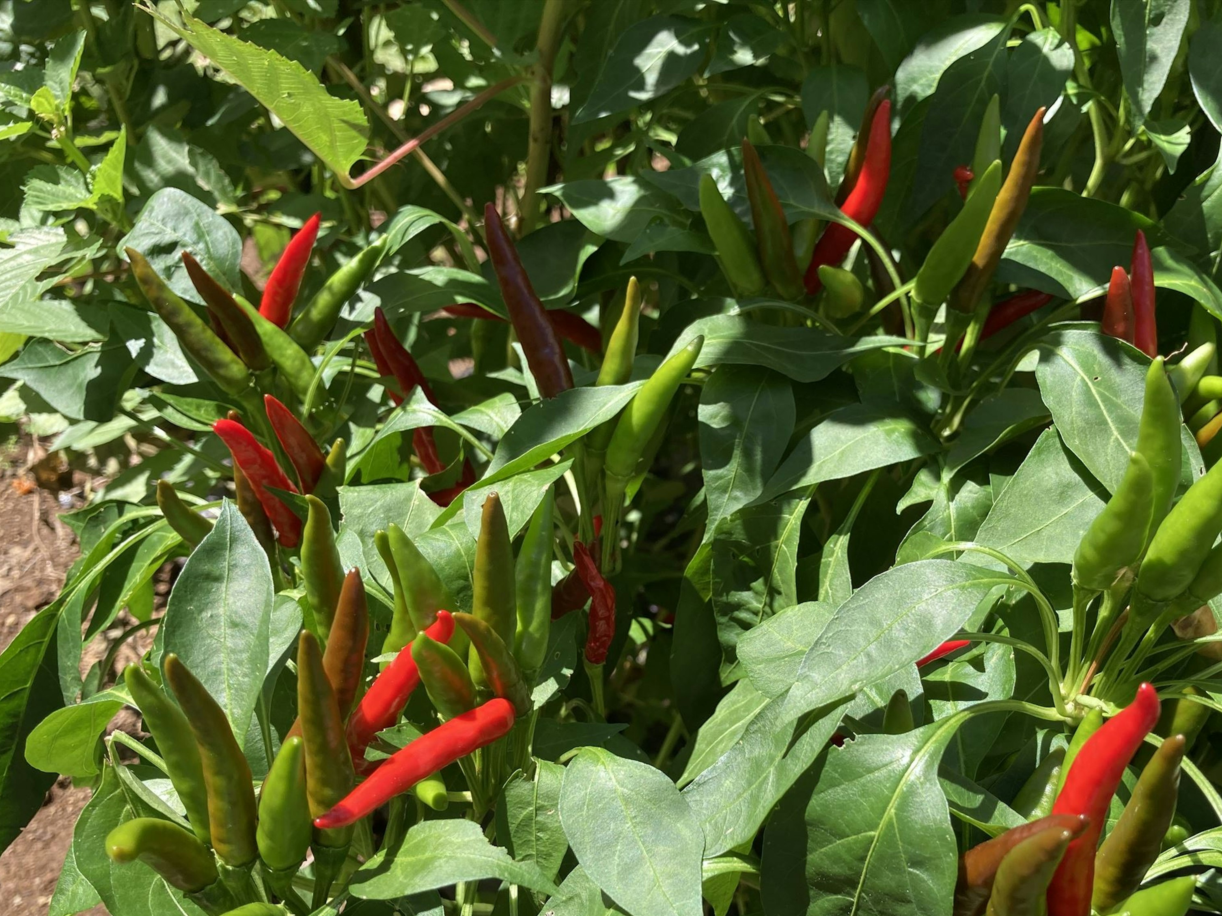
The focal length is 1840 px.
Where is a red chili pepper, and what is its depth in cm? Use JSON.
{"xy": [1093, 804], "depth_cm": 39.7}
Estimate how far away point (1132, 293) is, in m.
0.51
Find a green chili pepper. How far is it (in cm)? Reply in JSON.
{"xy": [218, 767], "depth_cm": 39.6}
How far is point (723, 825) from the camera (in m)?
0.42
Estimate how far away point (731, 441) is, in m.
0.50
